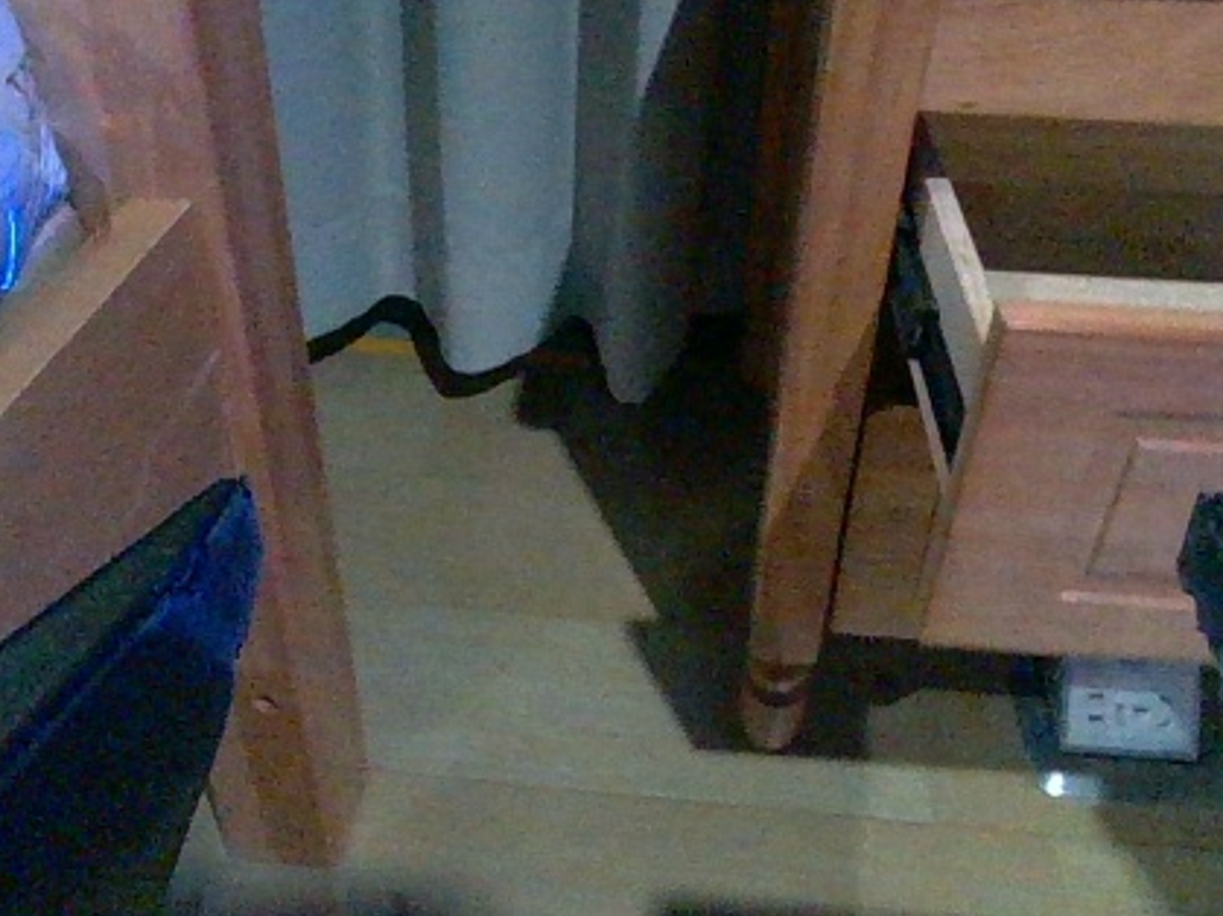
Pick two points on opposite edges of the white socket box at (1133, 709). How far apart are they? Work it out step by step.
Real span ≈ 8.2 cm
Edges: (1057, 706), (1200, 712)
Apparent span = sqrt((1200 - 1057)^2 + (712 - 706)^2) = 143 px
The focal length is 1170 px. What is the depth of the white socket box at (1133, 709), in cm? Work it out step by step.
Distance from the camera = focal length * real span / apparent span = 1170 * 8.2 / 143 = 67.1 cm
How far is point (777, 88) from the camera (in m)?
0.750
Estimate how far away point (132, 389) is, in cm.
36.4
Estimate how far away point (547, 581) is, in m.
0.775
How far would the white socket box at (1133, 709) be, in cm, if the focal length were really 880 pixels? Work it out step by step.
Distance from the camera = focal length * real span / apparent span = 880 * 8.2 / 143 = 50.5 cm
